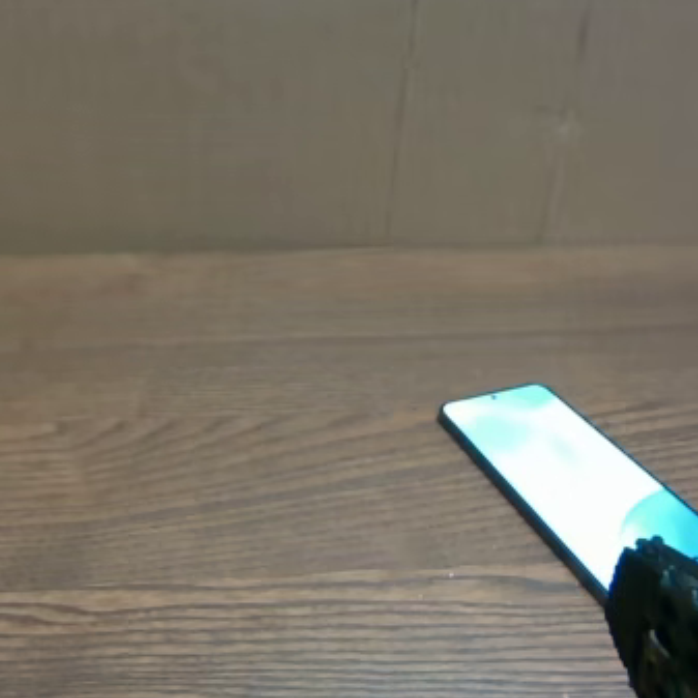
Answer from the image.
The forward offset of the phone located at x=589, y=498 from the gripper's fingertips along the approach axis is 196mm.
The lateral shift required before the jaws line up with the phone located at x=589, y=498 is 163mm right.
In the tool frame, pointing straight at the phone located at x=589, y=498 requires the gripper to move down.
